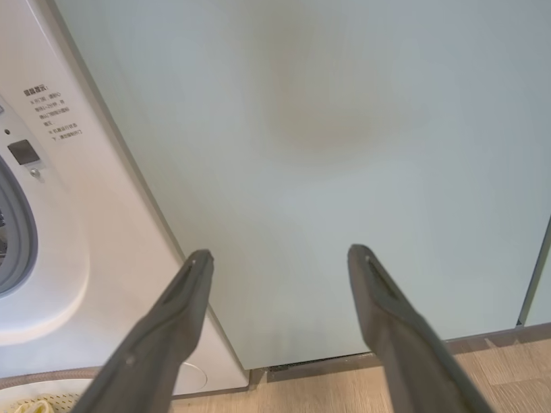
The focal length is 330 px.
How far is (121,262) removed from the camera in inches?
14.91

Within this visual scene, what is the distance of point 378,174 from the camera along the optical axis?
0.320m

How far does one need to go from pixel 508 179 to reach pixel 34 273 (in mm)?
562

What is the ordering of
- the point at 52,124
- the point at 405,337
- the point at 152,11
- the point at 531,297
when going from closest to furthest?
the point at 405,337 → the point at 152,11 → the point at 52,124 → the point at 531,297

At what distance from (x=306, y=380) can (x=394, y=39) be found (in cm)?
52.5

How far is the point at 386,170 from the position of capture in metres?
0.319

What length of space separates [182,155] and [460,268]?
34.7cm

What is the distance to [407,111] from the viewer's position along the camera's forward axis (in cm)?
28.7

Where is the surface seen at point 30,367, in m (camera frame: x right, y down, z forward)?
(-0.386, 0.255, 0.505)

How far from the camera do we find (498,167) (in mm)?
319

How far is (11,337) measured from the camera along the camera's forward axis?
470 millimetres

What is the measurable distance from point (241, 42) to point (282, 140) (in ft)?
0.285

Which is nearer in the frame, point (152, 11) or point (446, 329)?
point (152, 11)

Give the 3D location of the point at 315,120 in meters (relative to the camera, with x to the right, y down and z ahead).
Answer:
(0.036, -0.075, 0.290)

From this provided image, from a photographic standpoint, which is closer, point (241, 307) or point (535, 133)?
point (535, 133)

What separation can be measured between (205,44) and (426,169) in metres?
0.229

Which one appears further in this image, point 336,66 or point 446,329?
point 446,329

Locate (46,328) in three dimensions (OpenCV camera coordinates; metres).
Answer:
(-0.322, 0.172, 0.455)

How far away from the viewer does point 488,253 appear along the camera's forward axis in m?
0.381

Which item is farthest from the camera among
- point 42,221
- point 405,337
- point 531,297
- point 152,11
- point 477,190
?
point 531,297

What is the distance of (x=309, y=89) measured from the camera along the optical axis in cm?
27.5

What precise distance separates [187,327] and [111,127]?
0.266 meters

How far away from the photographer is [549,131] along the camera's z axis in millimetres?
300
